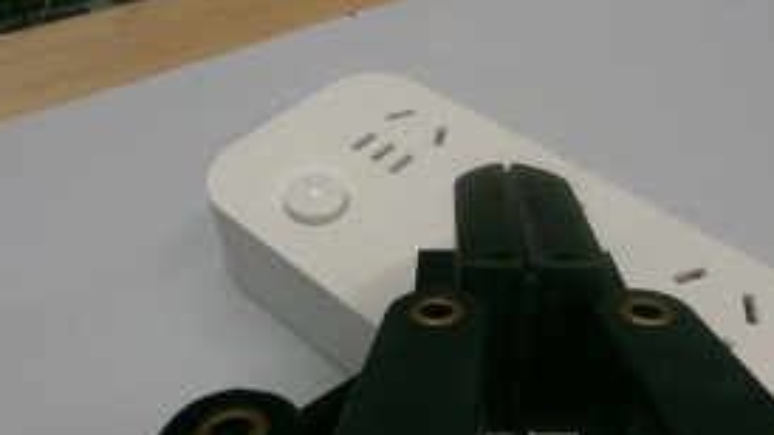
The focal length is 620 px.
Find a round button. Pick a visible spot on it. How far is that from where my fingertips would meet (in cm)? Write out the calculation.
Where the fingertips would meet: pixel (518, 256), depth ≈ 11.2 cm
Round button: pixel (314, 199), depth ≈ 14.1 cm
Ahead = object depth - fingertip depth = 14.1 - 11.2 = 2.9 cm
Right of the fingertips ≈ -4.4 cm
Down from the fingertips ≈ -1.3 cm
Distance = sqrt(ahead^2 + right^2 + down^2) = sqrt(2.9^2 + (-4.4)^2 + (-1.3)^2) = 5.4 cm
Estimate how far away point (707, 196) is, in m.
0.20
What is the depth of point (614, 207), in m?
0.15
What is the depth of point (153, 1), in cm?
29.3
